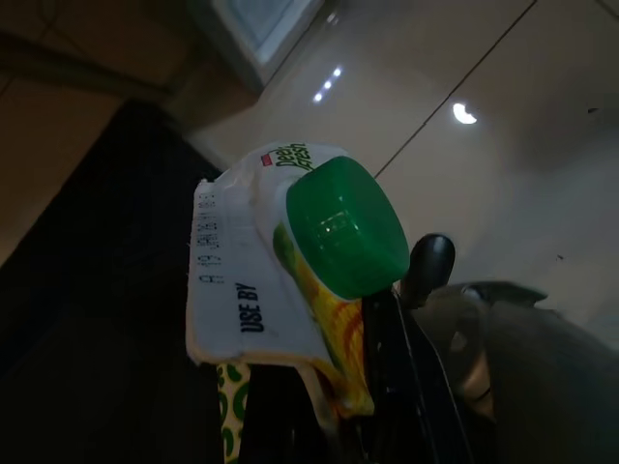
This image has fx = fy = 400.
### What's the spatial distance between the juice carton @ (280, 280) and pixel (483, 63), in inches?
Around 26.4 in, point to point.

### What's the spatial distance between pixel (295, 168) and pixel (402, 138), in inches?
Around 23.1 in, point to point.

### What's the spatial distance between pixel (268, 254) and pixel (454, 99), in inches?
Around 25.2 in, point to point.

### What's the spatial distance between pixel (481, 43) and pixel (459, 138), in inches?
Around 5.9 in, point to point.

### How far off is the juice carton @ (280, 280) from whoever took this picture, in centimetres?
Its depth is about 7.0 cm.

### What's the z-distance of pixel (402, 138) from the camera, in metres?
I'd say 0.645 m.

